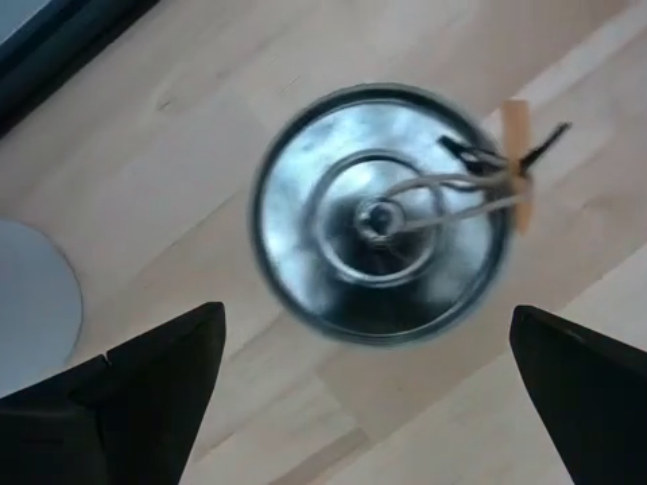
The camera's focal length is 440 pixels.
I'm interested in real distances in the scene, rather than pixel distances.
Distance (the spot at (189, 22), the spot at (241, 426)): 8.0 in
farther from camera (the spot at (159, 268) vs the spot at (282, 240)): the spot at (159, 268)
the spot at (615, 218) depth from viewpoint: 8.1 in
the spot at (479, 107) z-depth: 8.2 in
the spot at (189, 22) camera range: 8.4 in
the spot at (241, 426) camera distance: 8.6 in
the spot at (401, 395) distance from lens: 8.4 in
